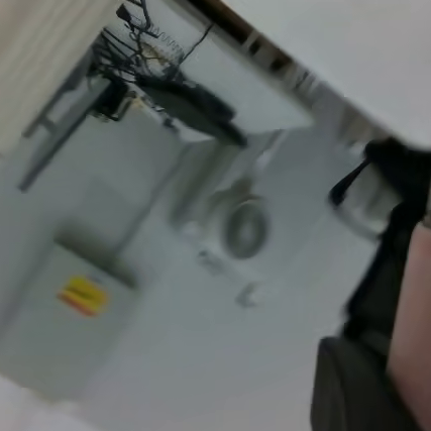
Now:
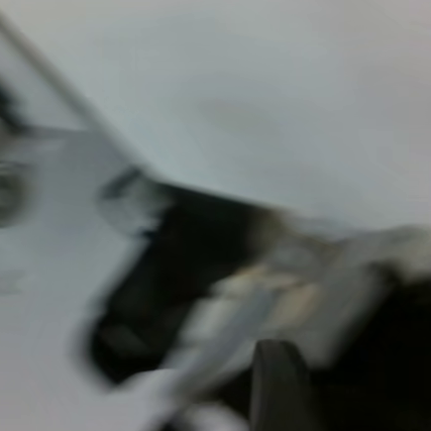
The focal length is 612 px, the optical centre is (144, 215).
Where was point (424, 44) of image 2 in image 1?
out of view
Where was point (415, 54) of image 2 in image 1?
out of view
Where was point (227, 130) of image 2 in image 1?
out of view
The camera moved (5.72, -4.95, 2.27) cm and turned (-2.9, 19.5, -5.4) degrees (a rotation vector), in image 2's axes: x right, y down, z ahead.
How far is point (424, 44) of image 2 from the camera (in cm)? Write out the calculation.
Match in image 1: out of view, so can't triangulate
Estimated depth ~ 33.3 cm
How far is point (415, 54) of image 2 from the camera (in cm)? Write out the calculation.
Match in image 1: out of view, so can't triangulate
Estimated depth ~ 34.4 cm
